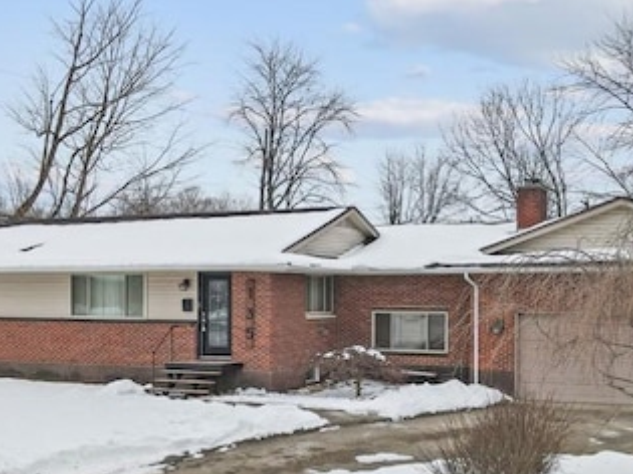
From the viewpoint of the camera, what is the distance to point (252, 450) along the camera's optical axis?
11.1 metres

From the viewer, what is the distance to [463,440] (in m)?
7.47

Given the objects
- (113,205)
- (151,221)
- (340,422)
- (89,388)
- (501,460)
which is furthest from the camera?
(113,205)

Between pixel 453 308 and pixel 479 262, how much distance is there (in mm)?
1288

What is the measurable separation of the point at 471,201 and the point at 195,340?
88.3 ft

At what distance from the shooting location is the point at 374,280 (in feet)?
60.5

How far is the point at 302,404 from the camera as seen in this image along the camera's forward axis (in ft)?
48.7

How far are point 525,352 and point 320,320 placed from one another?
4437 millimetres

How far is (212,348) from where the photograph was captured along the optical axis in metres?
17.1

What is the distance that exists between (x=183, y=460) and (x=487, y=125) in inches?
1294

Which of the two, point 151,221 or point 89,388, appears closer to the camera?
point 89,388

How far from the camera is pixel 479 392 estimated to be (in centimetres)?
1594

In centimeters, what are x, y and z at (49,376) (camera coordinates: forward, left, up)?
(1839, 586, -308)

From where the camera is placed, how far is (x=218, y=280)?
1713 cm

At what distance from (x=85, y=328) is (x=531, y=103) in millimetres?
27717

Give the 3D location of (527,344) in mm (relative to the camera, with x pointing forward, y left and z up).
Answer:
(16484, -4206, -2142)

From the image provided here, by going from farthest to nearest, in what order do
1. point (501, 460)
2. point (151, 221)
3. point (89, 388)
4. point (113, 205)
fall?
point (113, 205), point (151, 221), point (89, 388), point (501, 460)

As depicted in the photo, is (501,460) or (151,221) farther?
(151,221)

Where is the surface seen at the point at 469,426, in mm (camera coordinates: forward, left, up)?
(7980, -1484, -1843)

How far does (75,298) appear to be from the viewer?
725 inches

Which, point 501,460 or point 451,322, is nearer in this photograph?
point 501,460

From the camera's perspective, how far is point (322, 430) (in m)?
12.6

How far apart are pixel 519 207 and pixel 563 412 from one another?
10.7 metres
